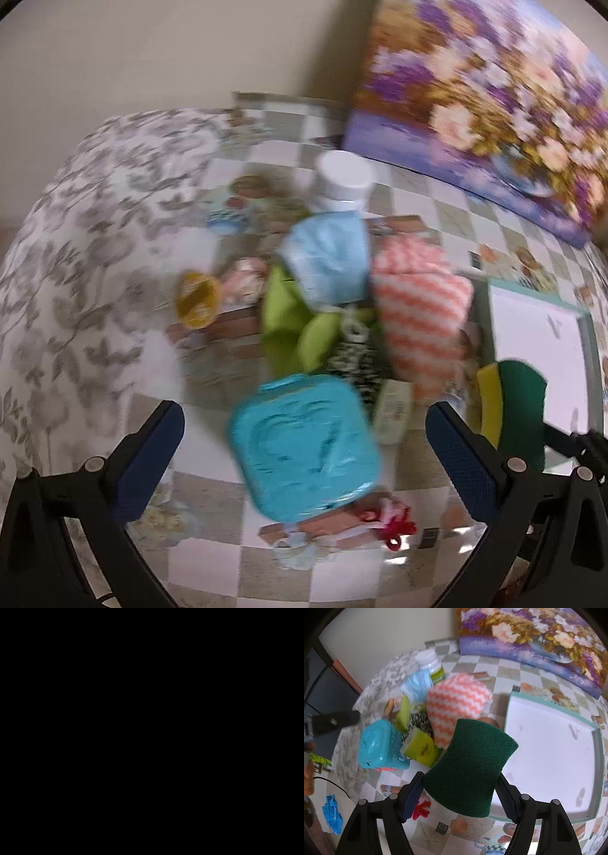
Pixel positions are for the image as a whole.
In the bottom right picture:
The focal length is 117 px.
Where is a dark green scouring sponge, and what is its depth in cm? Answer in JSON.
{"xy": [471, 760], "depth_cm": 10.7}
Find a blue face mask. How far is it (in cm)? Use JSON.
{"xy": [416, 686], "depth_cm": 22.0}
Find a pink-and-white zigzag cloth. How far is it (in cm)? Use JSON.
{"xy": [456, 699], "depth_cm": 18.3}
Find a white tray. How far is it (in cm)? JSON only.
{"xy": [551, 760], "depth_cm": 16.6}
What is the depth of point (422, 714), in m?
0.218
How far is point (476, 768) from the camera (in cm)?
10.4
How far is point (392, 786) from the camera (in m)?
0.210
